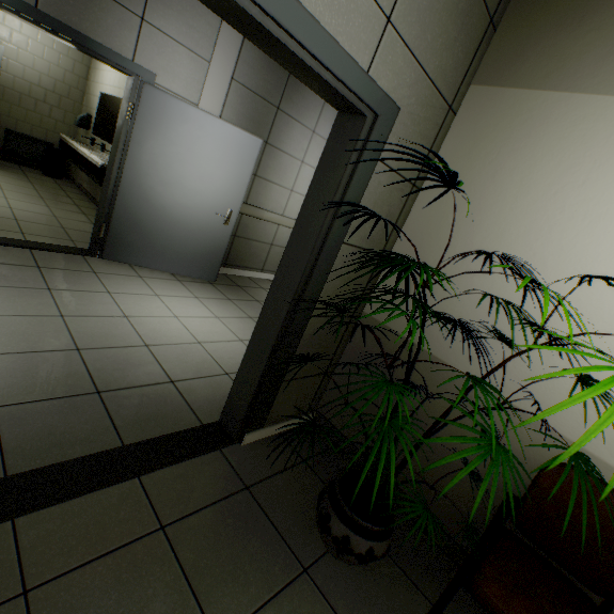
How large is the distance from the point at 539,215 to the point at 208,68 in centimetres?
394

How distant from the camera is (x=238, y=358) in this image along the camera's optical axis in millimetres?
3255

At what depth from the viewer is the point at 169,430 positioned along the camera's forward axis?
2.12m

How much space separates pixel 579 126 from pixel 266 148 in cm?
405

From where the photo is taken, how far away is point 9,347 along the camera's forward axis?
221cm

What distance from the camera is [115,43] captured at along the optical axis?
326 cm

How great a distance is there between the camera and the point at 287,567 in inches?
65.7

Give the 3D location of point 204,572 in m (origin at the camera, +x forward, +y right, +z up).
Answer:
(1.50, -0.44, -1.14)

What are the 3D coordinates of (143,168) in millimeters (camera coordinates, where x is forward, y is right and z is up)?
(3826, -1883, 1603)

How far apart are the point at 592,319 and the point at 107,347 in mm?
3093

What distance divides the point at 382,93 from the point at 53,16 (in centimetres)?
330

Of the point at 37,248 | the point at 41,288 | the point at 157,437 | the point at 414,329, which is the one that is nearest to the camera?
the point at 414,329

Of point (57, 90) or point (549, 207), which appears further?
point (57, 90)

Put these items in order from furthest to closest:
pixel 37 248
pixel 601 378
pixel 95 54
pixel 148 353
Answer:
pixel 37 248
pixel 95 54
pixel 148 353
pixel 601 378

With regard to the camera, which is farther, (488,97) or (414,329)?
(488,97)

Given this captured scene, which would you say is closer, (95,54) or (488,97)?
(488,97)

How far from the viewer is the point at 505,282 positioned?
1965 millimetres

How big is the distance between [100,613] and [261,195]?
497 centimetres

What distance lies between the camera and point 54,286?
3116mm

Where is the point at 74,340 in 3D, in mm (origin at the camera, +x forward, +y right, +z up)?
(2539, -1753, -243)

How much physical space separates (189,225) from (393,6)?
11.5 ft

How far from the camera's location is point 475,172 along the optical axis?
207 centimetres

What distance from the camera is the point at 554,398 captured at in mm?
1816
